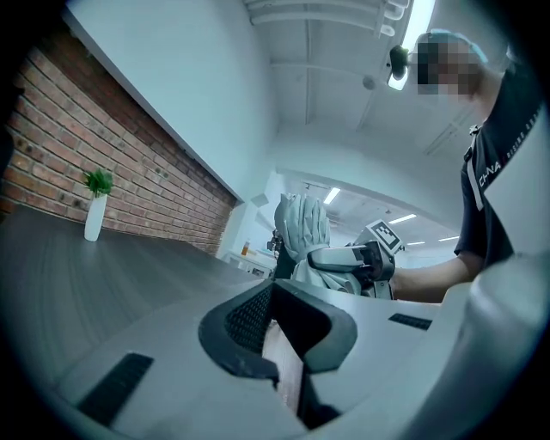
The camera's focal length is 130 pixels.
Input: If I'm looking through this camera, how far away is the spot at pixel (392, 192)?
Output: Maybe 149.9 centimetres.
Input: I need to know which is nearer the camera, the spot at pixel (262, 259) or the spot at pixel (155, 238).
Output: That would be the spot at pixel (155, 238).
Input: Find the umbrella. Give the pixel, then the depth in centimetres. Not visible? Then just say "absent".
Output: (302, 228), 19.8 centimetres
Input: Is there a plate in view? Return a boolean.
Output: false
